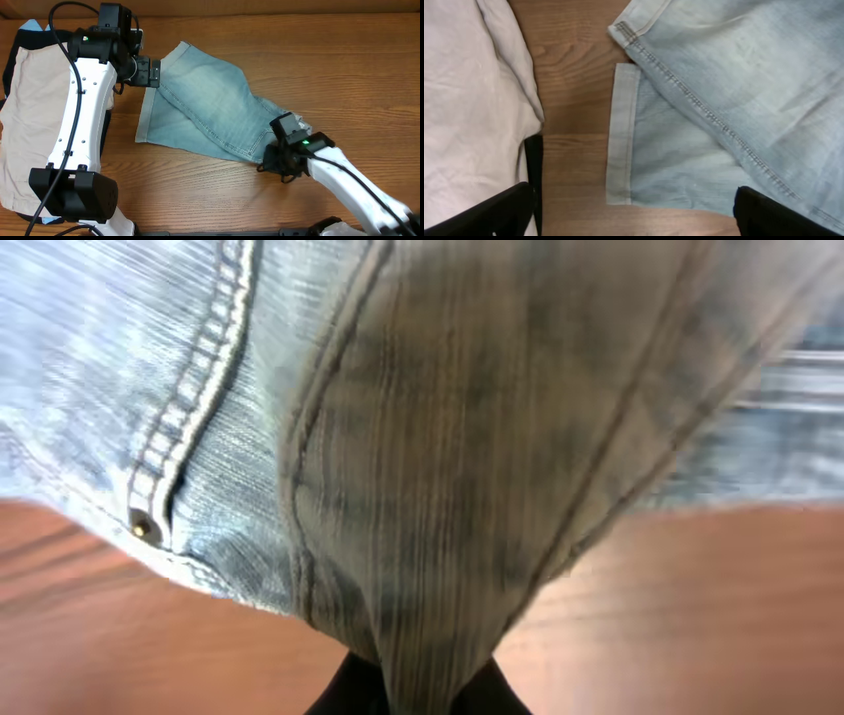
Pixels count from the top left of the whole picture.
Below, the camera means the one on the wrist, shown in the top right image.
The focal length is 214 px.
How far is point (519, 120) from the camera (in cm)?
26.3
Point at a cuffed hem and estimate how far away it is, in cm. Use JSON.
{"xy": [620, 131], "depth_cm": 30.3}
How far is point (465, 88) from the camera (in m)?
0.26
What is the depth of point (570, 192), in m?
0.32
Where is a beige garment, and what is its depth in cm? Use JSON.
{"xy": [469, 85], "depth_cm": 26.0}
